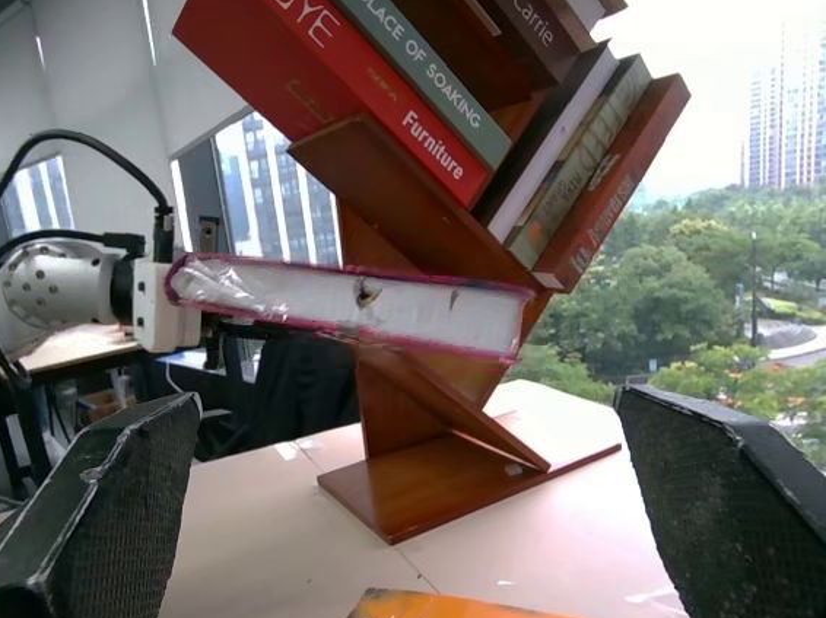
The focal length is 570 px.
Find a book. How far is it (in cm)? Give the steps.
Pixel: (584, 229)
Edge pixels: (548, 286), (679, 77)
Size in the image = sqrt((679 - 548)^2 + (286 - 77)^2) = 247 px
Real size: about 22.3 cm
Distance from the camera = focal length * real size / size in the image = 570 * 22.3 / 247 = 51.5 cm
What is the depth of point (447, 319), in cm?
26.6
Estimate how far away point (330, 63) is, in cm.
38.2
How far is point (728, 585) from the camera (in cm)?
7.1
